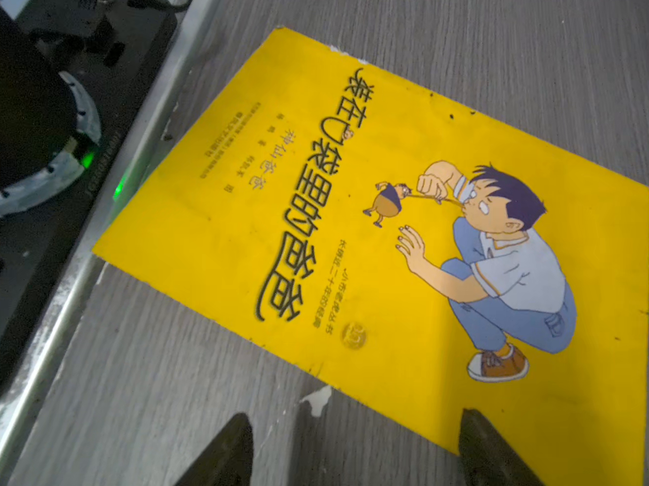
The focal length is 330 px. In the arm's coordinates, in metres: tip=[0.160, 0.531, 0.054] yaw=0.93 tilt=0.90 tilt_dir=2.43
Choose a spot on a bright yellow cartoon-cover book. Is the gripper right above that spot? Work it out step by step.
Bright yellow cartoon-cover book: at (423, 253)
Spot straight below the gripper: (345, 419)
Error right in the image ≈ 0.035 m
Error up in the image ≈ 0.065 m
Image right, in the arm's axes = (cos(yaw), sin(yaw)) = (cos(0.93), sin(0.93)) = (0.598, 0.802)
Image up, in the arm's axes = (-sin(yaw), cos(yaw)) = (-0.802, 0.598)
Move = error right × image right + error up × image up = 0.035 × (0.598, 0.802) + 0.065 × (-0.802, 0.598) = (-0.031, 0.067) m
Target = tip + move = (0.160, 0.531) + (-0.031, 0.067) = (0.129, 0.598) m
Length of the move = √((-0.031)² + 0.067²) = 0.074 m
Lined up (within 0.02 m)? 0.074 ≥ 0.02, so no
